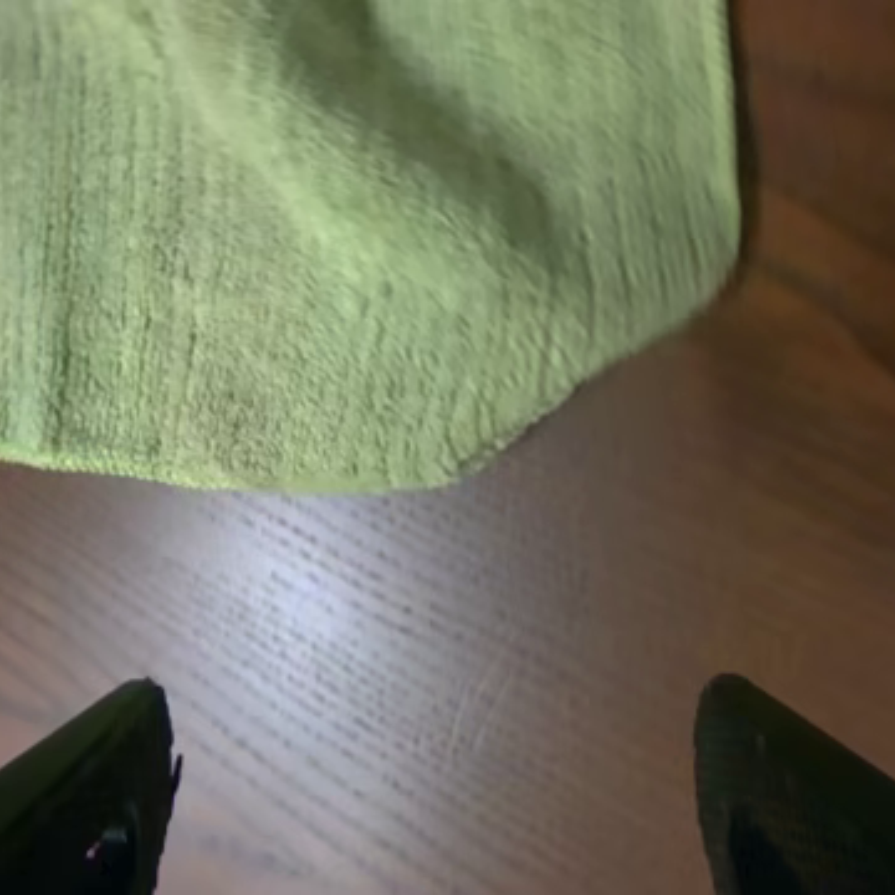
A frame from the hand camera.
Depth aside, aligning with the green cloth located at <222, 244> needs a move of fifty-one millimetres to the left and thirty-three millimetres up.
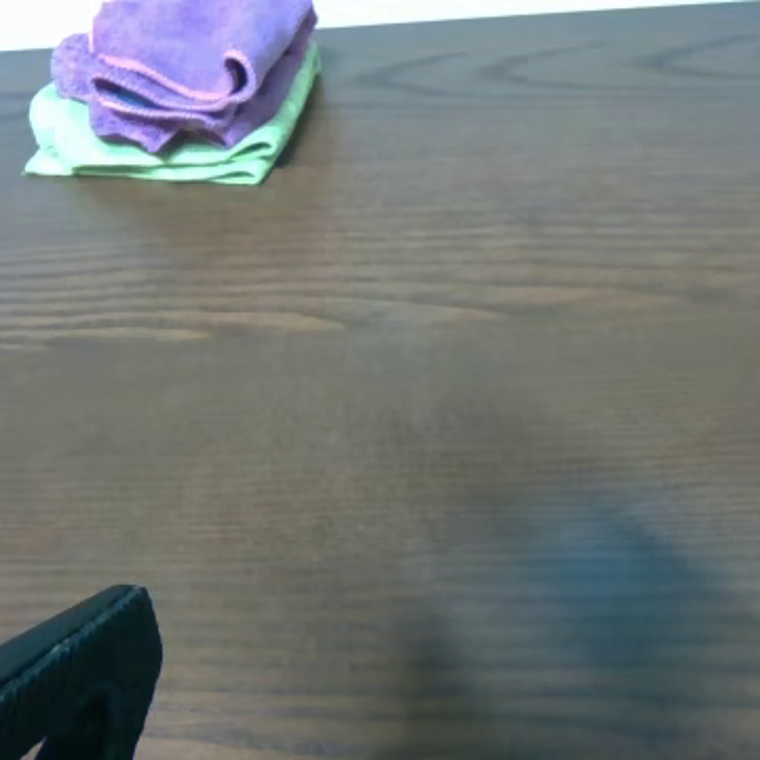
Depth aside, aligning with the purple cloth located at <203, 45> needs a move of one hundred thirty-seven millimetres to the left and seventy-four millimetres up.
